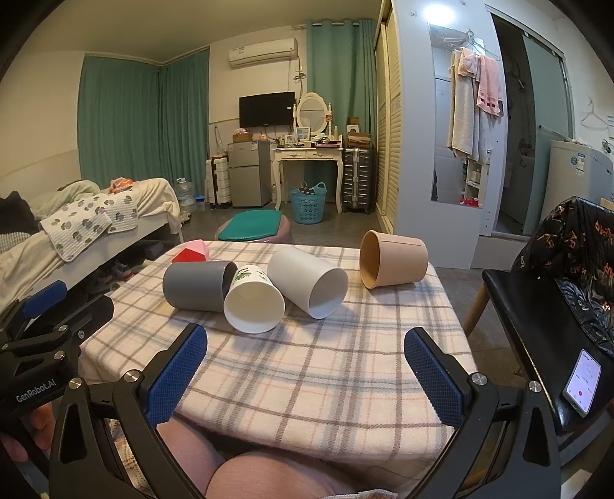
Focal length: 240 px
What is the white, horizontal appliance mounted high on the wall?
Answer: An air conditioner
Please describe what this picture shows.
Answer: A wide-angle view of a furnished room shows several cups lying on their sides on a plaid-covered table, with black and blue gripper jaws in the foreground.
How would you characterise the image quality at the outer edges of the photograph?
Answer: The wide-angle lens distorts the edges and leaves the corners dark.
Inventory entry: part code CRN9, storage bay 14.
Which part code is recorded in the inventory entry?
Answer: CRN9
I want the one farther from the camera, the tan cup seen at (394, 260) or the spot at (267, 111).
Answer: The spot at (267, 111) is further away.
